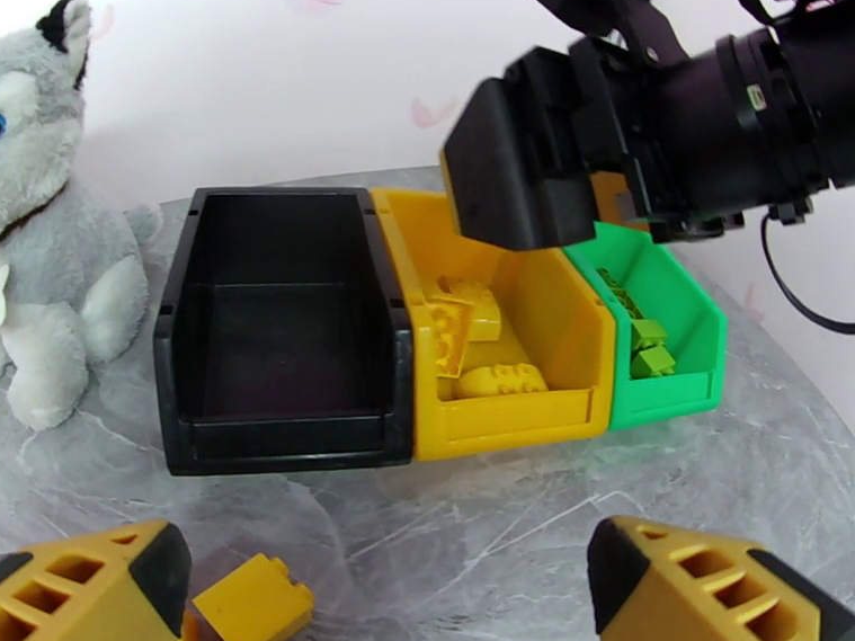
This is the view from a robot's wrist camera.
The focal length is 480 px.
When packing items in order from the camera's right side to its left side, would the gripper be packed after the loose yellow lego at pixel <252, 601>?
no
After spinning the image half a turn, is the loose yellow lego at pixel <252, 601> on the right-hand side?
yes
